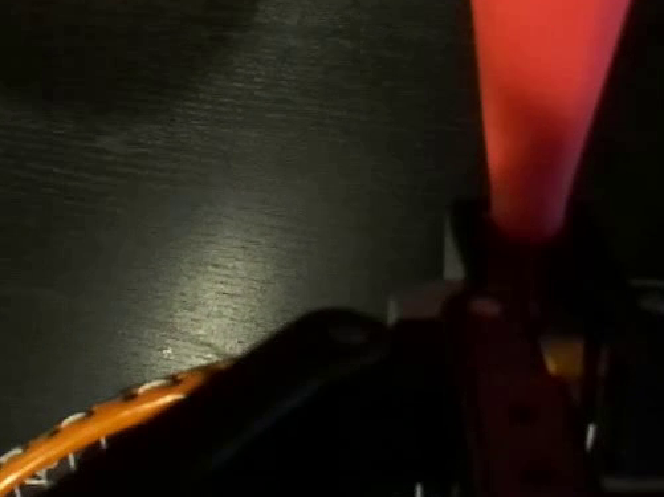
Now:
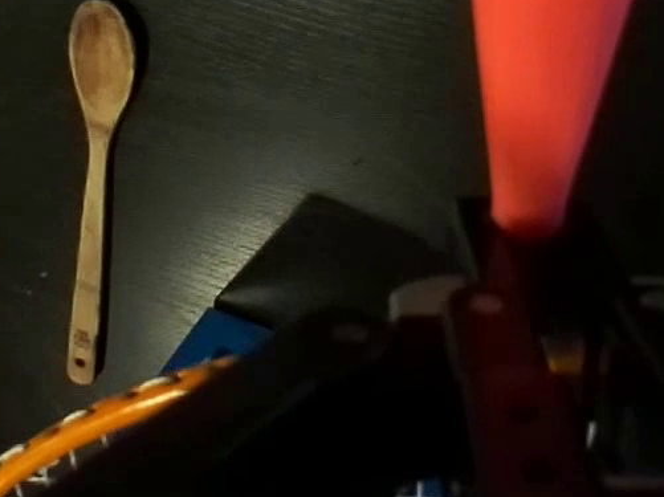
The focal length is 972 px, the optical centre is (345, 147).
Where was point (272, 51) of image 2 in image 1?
[37, 238]
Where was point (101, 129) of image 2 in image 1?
out of view
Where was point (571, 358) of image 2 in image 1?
on the gripper
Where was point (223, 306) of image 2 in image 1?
out of view
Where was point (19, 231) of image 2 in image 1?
out of view
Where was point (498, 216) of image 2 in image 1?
on the gripper
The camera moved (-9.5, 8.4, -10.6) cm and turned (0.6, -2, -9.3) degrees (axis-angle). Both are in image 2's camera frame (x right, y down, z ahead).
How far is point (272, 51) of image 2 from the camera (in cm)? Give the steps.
In image 1: (37, 238)
Lens distortion: small
Without the rotation = (37, 238) rotated by (-0.6, 2, 9.3) degrees = (62, 199)
Shift in x = 62 - 272 = -210 px
Pixels from centre = 62 - 345 = -283 px
Depth = (focal length · move right - pixels from centre · move ahead) / shift = (972 · (-9.5) - (-283) · (-10.6)) / (-210) = (-9234 - 2999.8) / (-210) = -12233.8 / (-210) = 58.3 cm
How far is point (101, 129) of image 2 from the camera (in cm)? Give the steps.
In image 1: out of view, so can't triangulate
Depth by eye ≈ 63.3 cm
